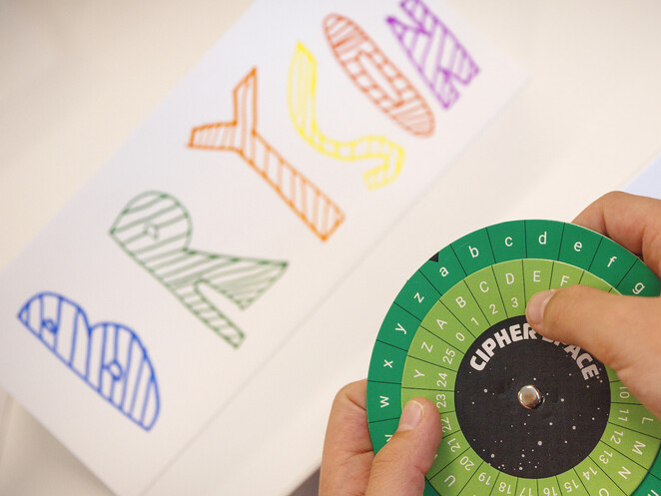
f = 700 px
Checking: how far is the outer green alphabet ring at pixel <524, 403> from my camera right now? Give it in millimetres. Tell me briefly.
Depth: 246 mm.
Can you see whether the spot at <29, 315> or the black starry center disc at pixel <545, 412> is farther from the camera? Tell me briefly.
The spot at <29, 315> is further.
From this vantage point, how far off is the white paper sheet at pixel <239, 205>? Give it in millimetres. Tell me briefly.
Estimated at 316 mm.
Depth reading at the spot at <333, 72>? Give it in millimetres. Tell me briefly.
Depth: 325 mm.
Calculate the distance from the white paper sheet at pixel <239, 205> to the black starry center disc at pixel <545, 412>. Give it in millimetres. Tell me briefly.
164 mm
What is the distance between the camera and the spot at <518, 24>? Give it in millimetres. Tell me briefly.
Around 342 mm.
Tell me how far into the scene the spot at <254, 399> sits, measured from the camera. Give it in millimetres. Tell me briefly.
Roughly 311 mm.
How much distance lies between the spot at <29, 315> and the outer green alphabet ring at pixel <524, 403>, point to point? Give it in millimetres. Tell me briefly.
About 223 mm.
